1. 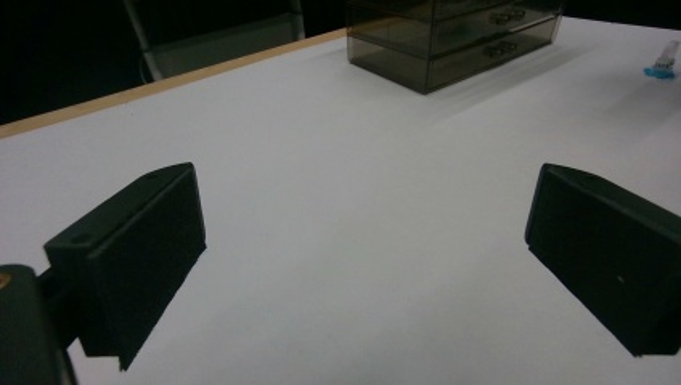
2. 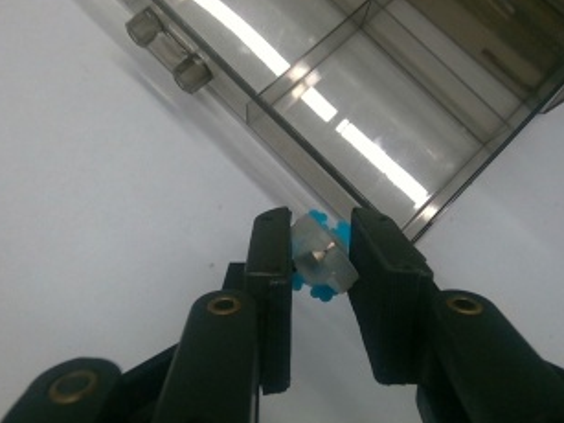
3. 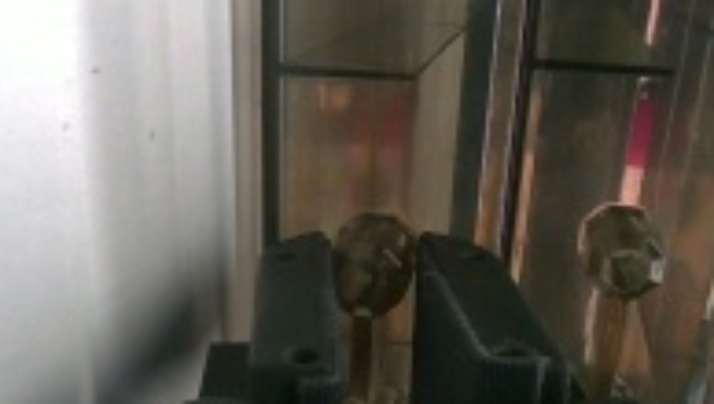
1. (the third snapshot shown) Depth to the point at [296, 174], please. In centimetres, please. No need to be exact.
10cm
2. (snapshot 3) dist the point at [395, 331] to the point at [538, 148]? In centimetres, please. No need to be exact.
3cm
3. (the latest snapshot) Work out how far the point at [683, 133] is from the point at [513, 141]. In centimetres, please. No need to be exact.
2cm
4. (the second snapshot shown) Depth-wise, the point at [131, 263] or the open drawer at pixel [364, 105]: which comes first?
the point at [131, 263]
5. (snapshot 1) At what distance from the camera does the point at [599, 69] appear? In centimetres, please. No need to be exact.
40cm
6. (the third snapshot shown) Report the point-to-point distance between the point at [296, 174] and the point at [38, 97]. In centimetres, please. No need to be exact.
4cm
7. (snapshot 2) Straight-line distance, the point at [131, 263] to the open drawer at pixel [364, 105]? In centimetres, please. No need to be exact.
11cm
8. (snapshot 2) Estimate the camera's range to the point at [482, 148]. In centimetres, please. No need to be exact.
17cm
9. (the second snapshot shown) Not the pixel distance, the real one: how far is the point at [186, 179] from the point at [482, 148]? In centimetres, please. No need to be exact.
12cm
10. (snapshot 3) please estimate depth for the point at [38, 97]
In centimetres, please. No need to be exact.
7cm
